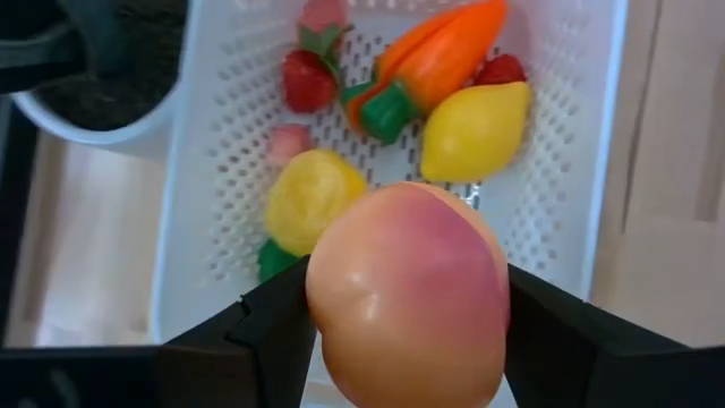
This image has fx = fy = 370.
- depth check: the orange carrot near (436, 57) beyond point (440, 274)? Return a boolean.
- true
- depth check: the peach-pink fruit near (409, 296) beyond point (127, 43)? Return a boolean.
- false
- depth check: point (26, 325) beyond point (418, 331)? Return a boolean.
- true
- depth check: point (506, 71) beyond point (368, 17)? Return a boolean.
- false
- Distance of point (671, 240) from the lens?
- Close to 8.2 in.
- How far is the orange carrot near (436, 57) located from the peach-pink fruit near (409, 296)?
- They're about 5.7 in apart.
